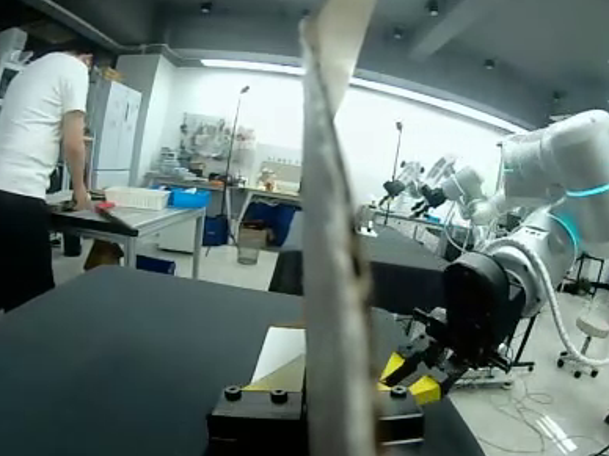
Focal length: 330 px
1. Depth-wise, the point at 499,450 or the point at 402,184: which comes first?
a. the point at 402,184 b. the point at 499,450
b. the point at 499,450
2. Straight-line distance, the point at 153,152 to the point at 215,337?
a. 2.91 m b. 4.51 m c. 7.00 m
b. 4.51 m
3. What's the straight distance from the point at 258,66 over to the point at 495,215?
a. 2.00 m b. 4.05 m
b. 4.05 m
4. How much further away from here is the point at 153,152 than the point at 215,337?
a. 5.43 m b. 3.83 m
b. 3.83 m
5. Tell me how far into the scene the point at 258,66 sits, measured from the camera.
a. 2.19 m b. 4.29 m c. 1.12 m
b. 4.29 m
6. How far does the camera sit from the point at 495,215?
a. 2.34 m b. 1.27 m c. 7.96 m d. 4.32 m
b. 1.27 m
